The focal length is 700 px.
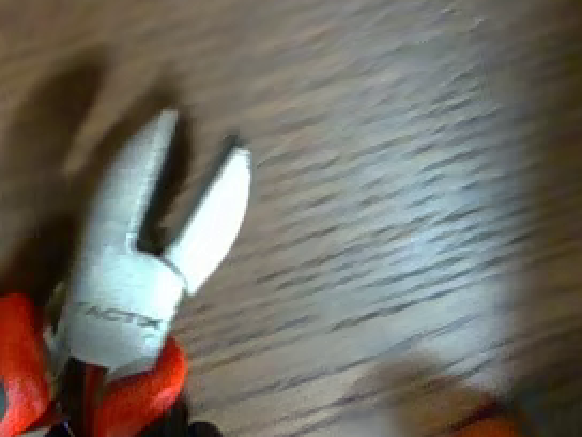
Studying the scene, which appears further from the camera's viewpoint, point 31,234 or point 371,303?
point 371,303

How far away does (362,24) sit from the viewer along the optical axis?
8.0cm

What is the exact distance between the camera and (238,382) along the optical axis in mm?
98

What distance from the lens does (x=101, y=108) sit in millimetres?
74

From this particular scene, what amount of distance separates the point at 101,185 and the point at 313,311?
3.5cm

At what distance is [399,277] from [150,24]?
0.047 meters

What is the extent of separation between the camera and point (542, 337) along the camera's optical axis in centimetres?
11.1

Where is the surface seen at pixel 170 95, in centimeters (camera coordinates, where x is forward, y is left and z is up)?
(7.6, 1.3, 1.4)

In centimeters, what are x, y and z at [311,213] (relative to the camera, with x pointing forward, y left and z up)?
(8.9, -0.2, 0.1)

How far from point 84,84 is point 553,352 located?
80 mm

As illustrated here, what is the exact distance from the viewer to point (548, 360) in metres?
0.113

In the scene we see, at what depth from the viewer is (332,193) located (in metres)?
0.089

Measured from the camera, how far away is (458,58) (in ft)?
0.281

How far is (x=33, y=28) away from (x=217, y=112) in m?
0.022

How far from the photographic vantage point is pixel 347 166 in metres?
0.087

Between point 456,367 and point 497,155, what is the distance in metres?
0.033

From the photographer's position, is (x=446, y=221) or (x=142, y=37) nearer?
(x=142, y=37)

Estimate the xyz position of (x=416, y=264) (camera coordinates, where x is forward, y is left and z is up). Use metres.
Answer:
(0.097, -0.016, -0.006)

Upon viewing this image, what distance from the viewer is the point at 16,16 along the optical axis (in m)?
0.067

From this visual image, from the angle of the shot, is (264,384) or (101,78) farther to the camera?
(264,384)
